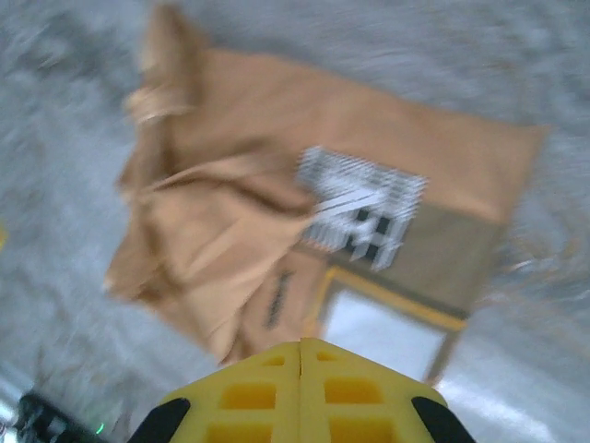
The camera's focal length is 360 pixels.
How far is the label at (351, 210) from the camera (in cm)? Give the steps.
Physical size: about 5.6 cm
Edges: (340, 249), (367, 160)
Apparent size = sqrt((367 - 340)^2 + (249 - 160)^2) = 93 px
Depth = focal length * physical size / apparent size = 360 * 5.6 / 93 = 21.7 cm
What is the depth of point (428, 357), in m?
0.203
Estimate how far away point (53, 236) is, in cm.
36.4
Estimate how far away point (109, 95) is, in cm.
31.2
